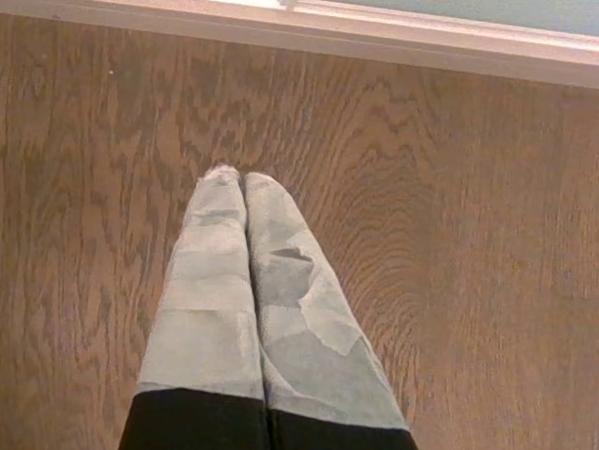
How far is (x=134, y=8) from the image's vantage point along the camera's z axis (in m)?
0.574

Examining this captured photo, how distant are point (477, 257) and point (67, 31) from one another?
493mm

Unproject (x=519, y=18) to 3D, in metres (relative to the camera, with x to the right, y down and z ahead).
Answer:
(0.192, -0.185, 0.586)

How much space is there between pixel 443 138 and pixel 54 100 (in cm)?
41.2

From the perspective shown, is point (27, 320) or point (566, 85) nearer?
point (27, 320)

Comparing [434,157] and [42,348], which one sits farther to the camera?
[434,157]

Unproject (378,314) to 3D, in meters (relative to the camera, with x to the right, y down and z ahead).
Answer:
(0.078, 0.094, 0.657)

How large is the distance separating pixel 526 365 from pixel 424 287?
0.461ft

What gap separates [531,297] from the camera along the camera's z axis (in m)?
0.702

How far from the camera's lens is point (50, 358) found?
1.866 feet

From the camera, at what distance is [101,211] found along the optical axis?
1.938 ft

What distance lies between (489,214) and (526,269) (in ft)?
0.235

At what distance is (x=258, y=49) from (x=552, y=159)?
340 mm

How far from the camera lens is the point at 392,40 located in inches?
24.14

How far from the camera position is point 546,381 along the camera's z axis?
0.704m

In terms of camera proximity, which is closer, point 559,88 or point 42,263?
point 42,263

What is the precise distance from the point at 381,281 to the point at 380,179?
10.7cm

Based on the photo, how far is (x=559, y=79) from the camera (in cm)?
70.4

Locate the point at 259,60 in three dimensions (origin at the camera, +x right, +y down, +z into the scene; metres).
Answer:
(-0.044, -0.172, 0.639)

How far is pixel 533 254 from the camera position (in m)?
0.705

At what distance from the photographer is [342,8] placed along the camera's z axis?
575 millimetres
